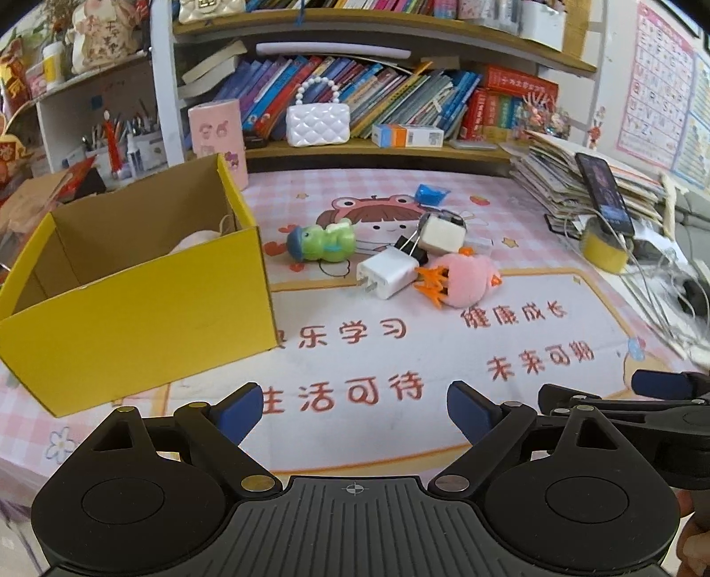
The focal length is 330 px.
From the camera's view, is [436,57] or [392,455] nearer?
[392,455]

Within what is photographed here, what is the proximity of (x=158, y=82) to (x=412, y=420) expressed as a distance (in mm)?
682

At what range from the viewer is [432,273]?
309 mm

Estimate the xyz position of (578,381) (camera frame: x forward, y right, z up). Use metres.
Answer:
(0.259, 0.211, -0.072)

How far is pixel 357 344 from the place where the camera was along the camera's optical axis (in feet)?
0.95

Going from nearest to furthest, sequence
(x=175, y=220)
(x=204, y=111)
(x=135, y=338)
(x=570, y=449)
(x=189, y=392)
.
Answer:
(x=570, y=449)
(x=135, y=338)
(x=189, y=392)
(x=175, y=220)
(x=204, y=111)

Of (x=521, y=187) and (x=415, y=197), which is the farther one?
(x=521, y=187)

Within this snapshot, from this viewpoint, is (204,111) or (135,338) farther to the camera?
(204,111)

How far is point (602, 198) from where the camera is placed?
396 millimetres

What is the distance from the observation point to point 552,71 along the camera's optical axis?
0.66 m

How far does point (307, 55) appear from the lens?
20.80 inches

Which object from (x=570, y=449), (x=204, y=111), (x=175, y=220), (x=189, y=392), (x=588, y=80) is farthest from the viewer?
(x=588, y=80)

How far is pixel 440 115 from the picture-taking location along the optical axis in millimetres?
638

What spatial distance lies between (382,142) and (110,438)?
0.66 meters

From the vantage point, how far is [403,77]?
57.6cm

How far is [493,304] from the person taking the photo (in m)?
0.34

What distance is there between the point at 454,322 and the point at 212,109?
46.3cm

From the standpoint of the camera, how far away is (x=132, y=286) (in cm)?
17.7

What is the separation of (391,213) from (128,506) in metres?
0.47

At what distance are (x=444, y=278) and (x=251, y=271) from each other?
178mm

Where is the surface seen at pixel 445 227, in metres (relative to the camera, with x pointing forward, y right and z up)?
(0.315, 0.088, 0.079)

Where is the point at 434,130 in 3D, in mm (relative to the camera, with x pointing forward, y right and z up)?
(616, 163, 371)

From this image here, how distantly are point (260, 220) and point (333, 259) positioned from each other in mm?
154
